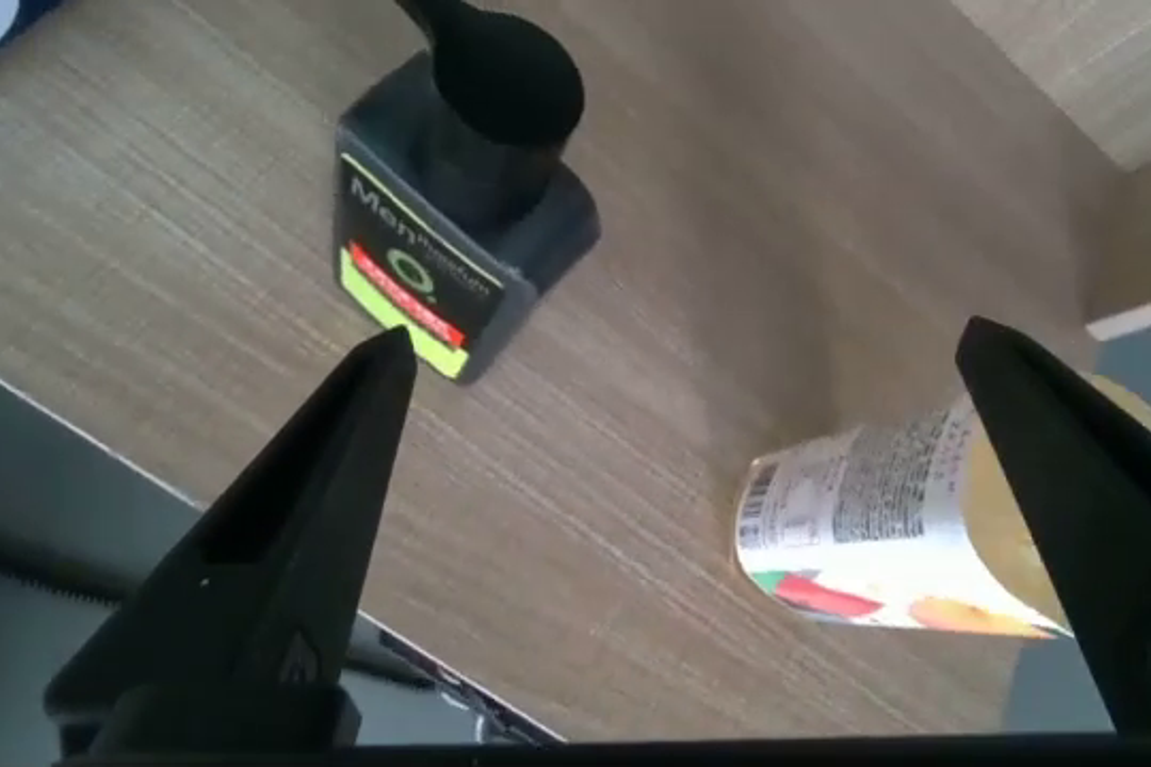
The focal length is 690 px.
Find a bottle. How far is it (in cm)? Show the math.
Position in the image: (467, 211)
Opposite edges: (340, 124), (587, 250)
Size in pixels = sqrt((587 - 340)^2 + (250 - 124)^2) = 277 px
True size ≈ 6.2 cm
Distance = focal length * true size / size in pixels = 690 * 6.2 / 277 = 15.4 cm
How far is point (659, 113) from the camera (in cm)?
29.8
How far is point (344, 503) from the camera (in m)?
0.085
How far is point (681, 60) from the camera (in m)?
0.309
